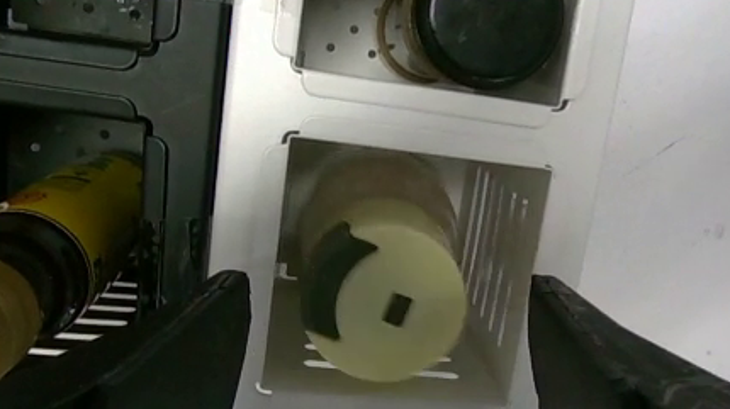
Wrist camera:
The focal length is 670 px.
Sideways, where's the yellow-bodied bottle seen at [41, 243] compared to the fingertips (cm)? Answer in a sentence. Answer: Laterally, the yellow-bodied bottle seen at [41, 243] lies away from the gripper tips by 8.8 cm to the left.
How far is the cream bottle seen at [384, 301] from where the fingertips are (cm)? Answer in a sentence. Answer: Measured at the fingertips, my distance to the cream bottle seen at [384, 301] is 3.4 cm.
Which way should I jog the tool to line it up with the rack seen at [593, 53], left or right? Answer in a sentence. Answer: Relative to the end effector, the rack seen at [593, 53] falls on the right.
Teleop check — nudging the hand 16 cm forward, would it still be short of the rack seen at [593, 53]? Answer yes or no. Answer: no
